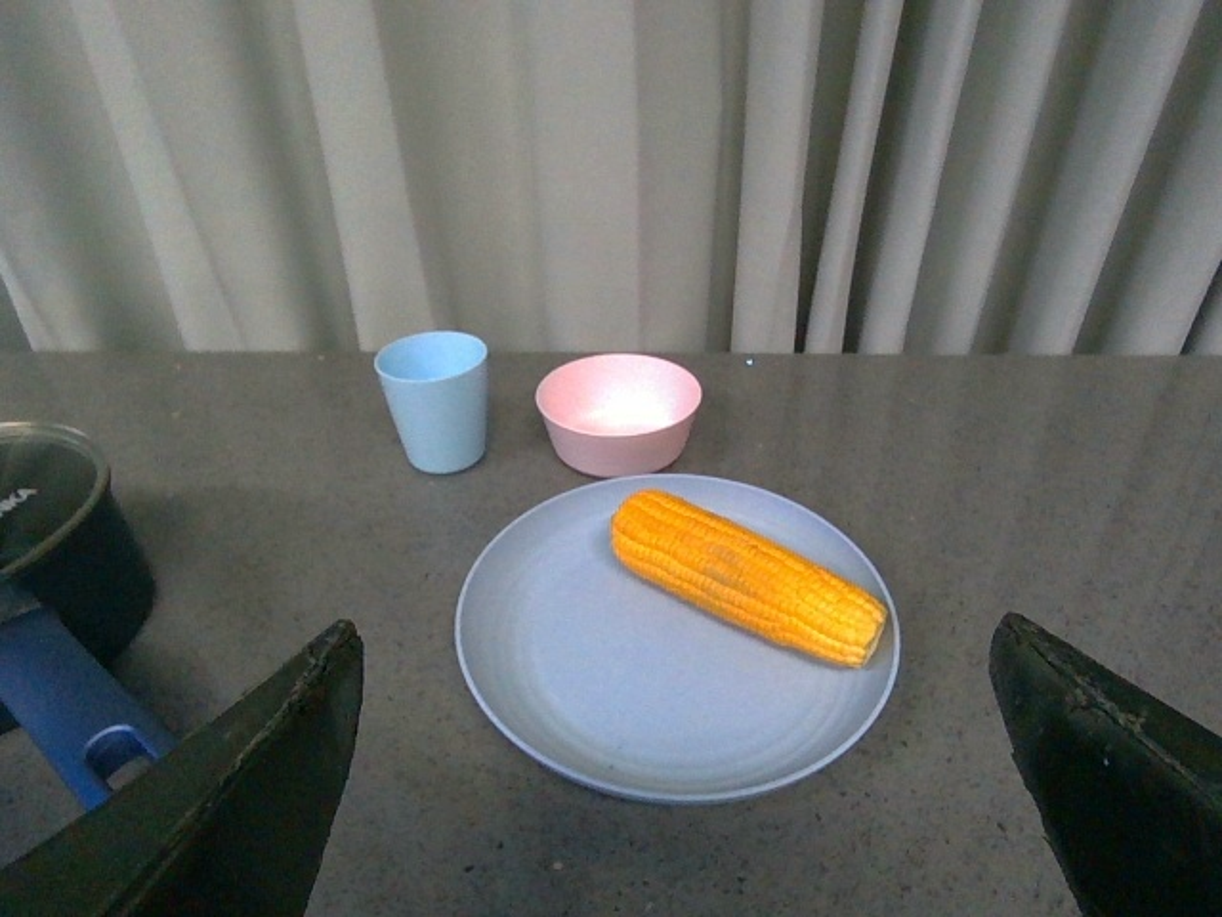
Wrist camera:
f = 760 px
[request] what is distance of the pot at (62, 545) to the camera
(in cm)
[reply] Around 36.6 centimetres.
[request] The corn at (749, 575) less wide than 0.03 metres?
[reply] nope
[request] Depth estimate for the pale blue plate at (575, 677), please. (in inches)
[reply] Approximately 15.2 inches.
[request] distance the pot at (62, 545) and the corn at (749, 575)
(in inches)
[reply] Estimated: 13.3 inches.
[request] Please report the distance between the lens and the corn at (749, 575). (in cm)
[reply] About 38.8 centimetres from the camera.
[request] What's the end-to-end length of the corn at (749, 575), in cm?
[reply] around 15.5 centimetres
